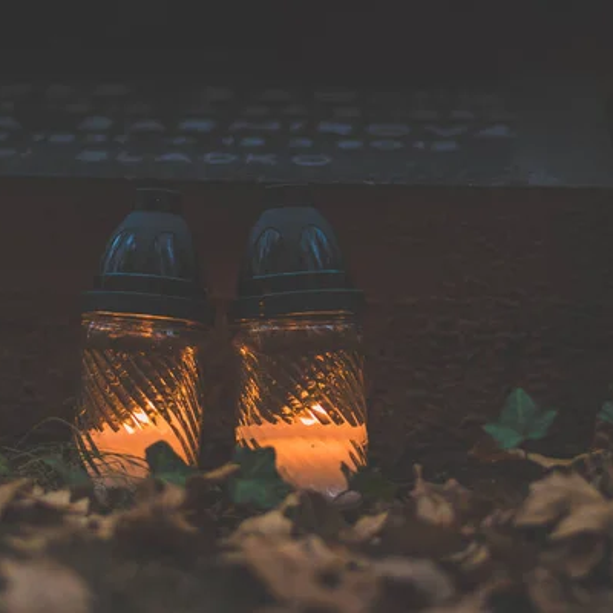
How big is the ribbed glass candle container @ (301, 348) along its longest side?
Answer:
22.1 cm
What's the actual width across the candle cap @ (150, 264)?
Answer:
9.0 cm
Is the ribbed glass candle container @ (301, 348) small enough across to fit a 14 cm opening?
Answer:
yes
